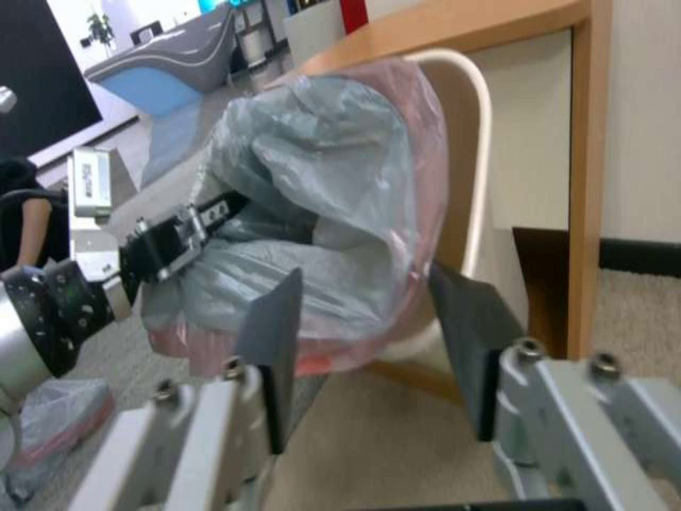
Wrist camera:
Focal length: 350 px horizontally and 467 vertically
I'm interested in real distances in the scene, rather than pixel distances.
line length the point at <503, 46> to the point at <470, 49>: 0.030 m
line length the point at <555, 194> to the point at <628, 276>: 0.453 m
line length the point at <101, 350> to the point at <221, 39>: 4.466 m
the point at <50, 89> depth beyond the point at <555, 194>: 3.799 m
